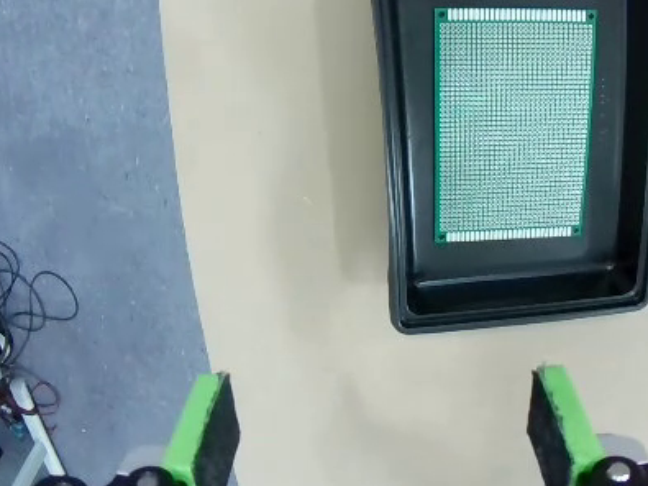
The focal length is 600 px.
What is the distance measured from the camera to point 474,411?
356 millimetres

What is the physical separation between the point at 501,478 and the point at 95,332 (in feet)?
4.22

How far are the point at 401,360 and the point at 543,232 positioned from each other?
0.368 ft

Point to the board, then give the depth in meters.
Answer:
[514, 125], 0.275 meters

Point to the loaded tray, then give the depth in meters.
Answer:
(407, 132), 0.272 meters

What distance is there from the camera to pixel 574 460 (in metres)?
0.10

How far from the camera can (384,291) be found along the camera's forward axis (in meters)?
0.32

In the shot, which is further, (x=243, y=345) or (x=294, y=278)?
(x=243, y=345)

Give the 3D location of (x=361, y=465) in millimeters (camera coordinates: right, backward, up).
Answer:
(23, -382, -151)

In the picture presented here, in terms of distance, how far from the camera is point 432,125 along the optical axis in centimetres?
27.7

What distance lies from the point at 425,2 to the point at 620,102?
111 mm

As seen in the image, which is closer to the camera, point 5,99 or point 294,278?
point 294,278

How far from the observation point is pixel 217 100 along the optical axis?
282 mm

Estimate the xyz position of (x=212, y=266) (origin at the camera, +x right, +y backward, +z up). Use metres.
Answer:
(-0.062, -0.323, -0.013)

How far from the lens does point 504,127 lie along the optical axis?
0.904ft

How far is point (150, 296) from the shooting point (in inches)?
54.44

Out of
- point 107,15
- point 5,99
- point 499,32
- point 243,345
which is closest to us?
point 499,32

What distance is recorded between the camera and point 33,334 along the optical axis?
147.6cm

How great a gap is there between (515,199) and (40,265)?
136.3 centimetres
